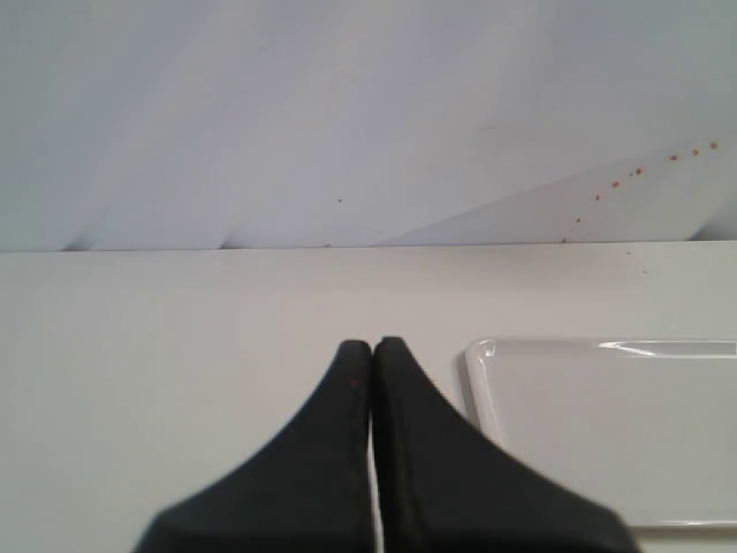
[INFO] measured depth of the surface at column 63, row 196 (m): 0.672
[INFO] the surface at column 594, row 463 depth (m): 0.386
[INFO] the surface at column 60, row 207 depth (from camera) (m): 0.680
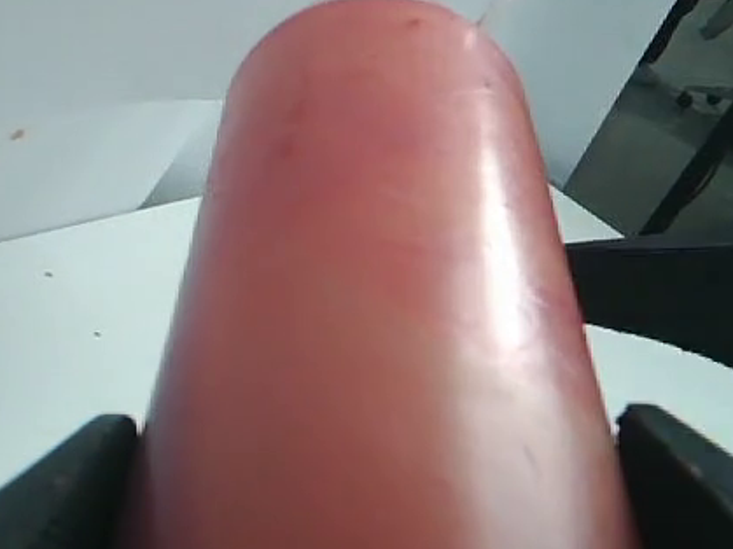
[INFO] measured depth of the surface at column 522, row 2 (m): 0.743
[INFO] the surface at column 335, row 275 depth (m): 0.102
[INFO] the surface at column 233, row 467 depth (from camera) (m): 0.091
